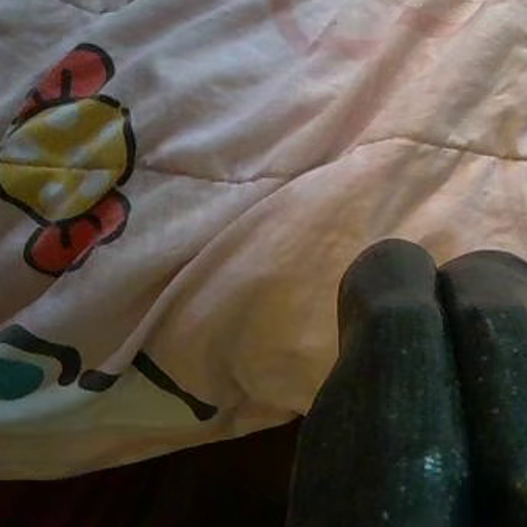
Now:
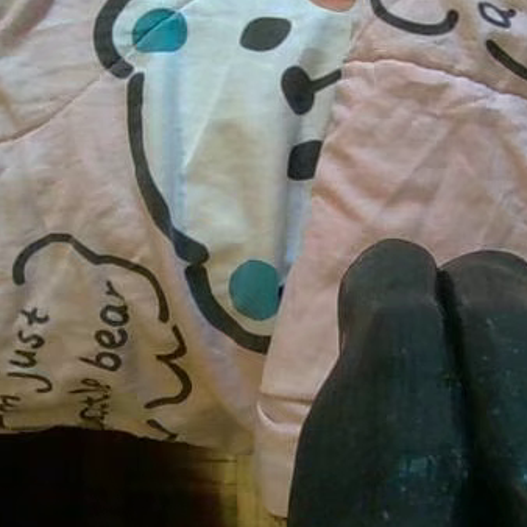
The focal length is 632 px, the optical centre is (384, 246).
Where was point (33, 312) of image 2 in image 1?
out of view
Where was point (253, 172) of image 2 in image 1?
out of view
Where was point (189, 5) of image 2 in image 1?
out of view
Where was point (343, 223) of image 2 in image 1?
out of view
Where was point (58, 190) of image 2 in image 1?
out of view
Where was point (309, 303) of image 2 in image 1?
out of view
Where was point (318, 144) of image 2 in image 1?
out of view
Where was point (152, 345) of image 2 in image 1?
out of view
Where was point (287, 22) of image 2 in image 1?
out of view
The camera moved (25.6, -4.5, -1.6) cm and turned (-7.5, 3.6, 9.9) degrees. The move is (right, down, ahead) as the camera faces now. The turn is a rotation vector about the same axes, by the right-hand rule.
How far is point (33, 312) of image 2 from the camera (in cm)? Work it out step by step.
Match in image 1: out of view, so can't triangulate
Depth by eye ≈ 29.1 cm
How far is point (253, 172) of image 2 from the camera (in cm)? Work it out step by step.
Match in image 1: out of view, so can't triangulate
Depth by eye ≈ 27.4 cm
